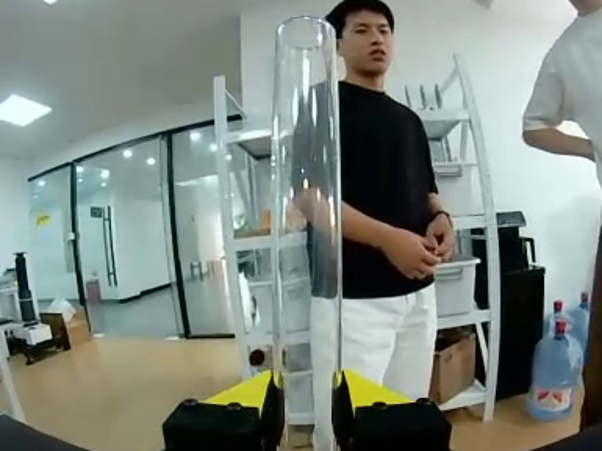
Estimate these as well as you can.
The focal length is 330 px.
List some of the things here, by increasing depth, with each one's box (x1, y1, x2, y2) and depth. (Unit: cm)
1. blue water jug: [527, 319, 582, 421]; 115.2 cm
2. cardboard box: [428, 332, 477, 404]; 137.5 cm
3. blue water jug: [568, 291, 589, 354]; 146.5 cm
4. white shelf rack: [213, 55, 500, 421]; 164.6 cm

